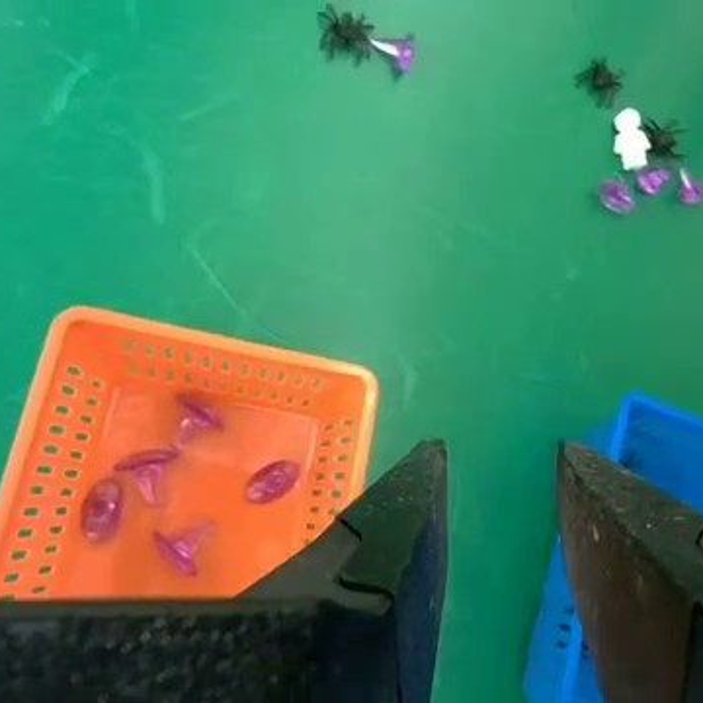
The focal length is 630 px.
Of the thin purple trinket at (x=274, y=479) and the tiny dark trinket at (x=600, y=79), the object farther from the gripper's fingertips is the tiny dark trinket.
The correct sideways move for the gripper to avoid the orange tray at (x=291, y=399) is to the right.
Vertical direction of the tiny dark trinket at (x=600, y=79) from the orange tray at (x=291, y=399) in the frame: up
